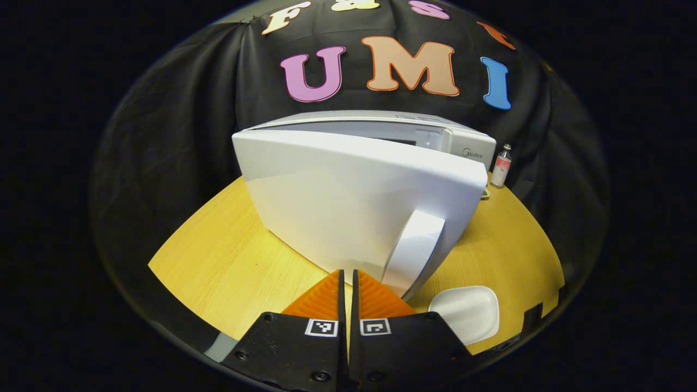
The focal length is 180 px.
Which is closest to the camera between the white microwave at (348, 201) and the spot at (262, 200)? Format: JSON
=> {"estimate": "white microwave at (348, 201)"}
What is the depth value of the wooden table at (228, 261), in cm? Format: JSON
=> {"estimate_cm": 27.5}
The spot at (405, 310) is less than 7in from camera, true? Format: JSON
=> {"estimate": true}
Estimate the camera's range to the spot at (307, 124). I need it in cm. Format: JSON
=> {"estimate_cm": 22.3}
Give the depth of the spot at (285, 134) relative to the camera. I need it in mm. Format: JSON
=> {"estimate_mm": 155}
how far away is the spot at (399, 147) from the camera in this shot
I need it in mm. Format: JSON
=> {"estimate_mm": 102}
